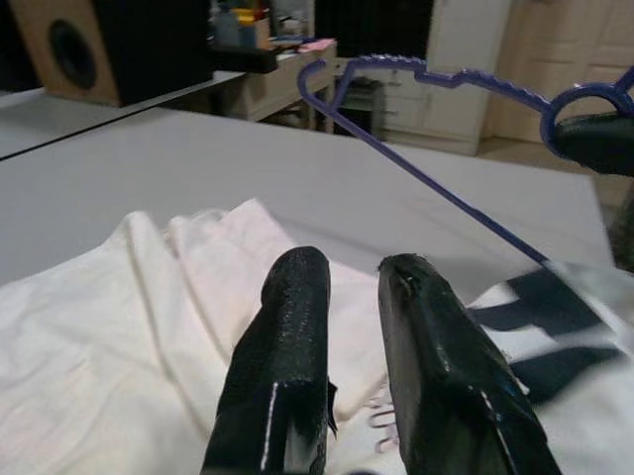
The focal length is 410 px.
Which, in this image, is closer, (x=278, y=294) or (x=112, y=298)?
(x=278, y=294)

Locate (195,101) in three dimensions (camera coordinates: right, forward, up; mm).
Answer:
(-253, 843, 293)

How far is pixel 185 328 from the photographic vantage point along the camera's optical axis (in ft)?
0.88

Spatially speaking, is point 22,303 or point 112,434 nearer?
point 112,434

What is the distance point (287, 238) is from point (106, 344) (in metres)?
0.16

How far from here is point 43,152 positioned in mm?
547

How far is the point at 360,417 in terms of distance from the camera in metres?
0.21

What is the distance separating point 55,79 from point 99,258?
1.971ft

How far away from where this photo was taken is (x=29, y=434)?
21.4 centimetres

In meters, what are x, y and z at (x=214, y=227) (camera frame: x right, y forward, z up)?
(-0.092, 0.365, 0.012)

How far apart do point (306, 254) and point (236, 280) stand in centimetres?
22.5

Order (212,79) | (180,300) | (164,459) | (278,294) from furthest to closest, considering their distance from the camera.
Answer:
(212,79) → (180,300) → (164,459) → (278,294)

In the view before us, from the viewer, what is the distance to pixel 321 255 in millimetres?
95

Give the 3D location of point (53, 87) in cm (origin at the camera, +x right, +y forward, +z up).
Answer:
(-49.8, 76.0, 29.2)

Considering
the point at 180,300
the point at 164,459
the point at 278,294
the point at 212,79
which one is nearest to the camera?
the point at 278,294

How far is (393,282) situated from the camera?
0.08m

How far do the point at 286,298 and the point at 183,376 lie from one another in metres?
0.19

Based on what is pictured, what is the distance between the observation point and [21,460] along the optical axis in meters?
0.20

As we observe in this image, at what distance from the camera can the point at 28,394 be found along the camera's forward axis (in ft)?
0.76

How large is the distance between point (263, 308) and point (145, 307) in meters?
0.24

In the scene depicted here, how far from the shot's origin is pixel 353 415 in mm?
214

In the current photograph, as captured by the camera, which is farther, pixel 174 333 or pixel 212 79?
pixel 212 79
